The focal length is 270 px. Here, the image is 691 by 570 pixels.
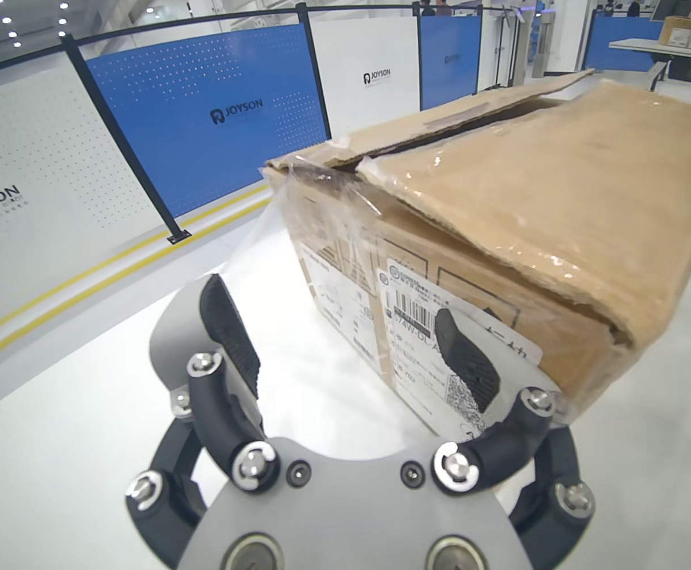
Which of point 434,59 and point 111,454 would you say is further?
point 434,59

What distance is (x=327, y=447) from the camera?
0.211 metres

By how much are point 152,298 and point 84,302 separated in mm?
474

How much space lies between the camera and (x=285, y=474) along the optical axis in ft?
0.214

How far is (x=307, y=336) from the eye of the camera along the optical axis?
0.293m

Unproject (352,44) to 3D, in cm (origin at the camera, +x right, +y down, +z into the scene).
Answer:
(5.2, -202.7, 219.0)

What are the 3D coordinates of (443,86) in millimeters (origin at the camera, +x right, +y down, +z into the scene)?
(1184, -2424, 3171)

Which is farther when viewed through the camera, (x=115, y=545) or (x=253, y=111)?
(x=253, y=111)

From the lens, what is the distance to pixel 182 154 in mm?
1738

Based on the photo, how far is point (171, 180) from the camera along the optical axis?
1757 millimetres

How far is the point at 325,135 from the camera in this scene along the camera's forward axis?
2.375m

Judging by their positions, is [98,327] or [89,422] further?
[98,327]

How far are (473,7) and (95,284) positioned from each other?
4710 millimetres

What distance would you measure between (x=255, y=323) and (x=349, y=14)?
2.831 meters

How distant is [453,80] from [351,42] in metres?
1.803

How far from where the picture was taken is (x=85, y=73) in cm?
128.9

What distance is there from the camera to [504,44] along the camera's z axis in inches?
146.69

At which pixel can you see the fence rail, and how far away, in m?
[184, 22], 1.471 m
